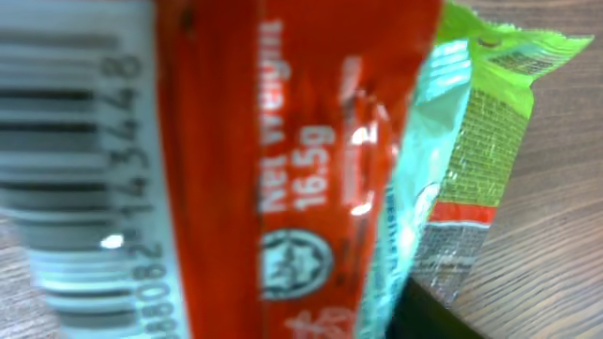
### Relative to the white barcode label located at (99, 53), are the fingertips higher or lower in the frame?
Lower

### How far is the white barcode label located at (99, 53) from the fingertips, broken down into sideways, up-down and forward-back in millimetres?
Left 53 millimetres, up 65 millimetres and forward 15 millimetres

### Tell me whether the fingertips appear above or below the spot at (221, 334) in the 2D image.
Above

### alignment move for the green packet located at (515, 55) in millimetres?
Right 99 millimetres and up 59 millimetres

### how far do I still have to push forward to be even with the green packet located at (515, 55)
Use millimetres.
78 millimetres

